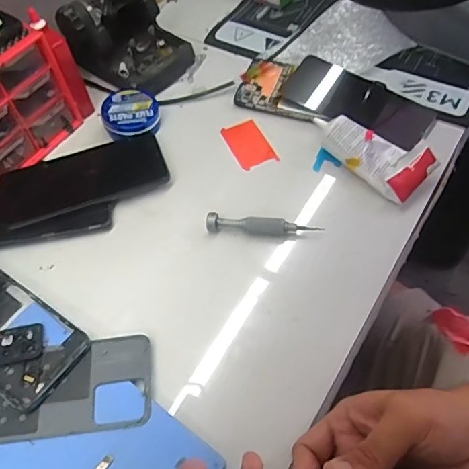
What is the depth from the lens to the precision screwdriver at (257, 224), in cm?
46.2
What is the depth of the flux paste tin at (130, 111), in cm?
55.1
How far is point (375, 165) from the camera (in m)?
0.472
